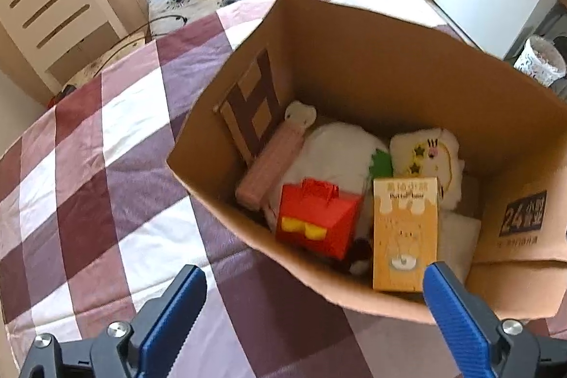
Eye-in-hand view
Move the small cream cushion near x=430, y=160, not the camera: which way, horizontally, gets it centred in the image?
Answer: left
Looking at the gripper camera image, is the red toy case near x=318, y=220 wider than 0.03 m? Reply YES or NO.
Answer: YES
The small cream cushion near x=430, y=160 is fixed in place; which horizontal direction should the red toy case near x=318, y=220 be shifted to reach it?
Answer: right
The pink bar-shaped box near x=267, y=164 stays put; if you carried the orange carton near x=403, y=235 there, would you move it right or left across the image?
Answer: left
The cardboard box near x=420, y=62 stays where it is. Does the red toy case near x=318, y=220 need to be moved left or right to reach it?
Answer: right
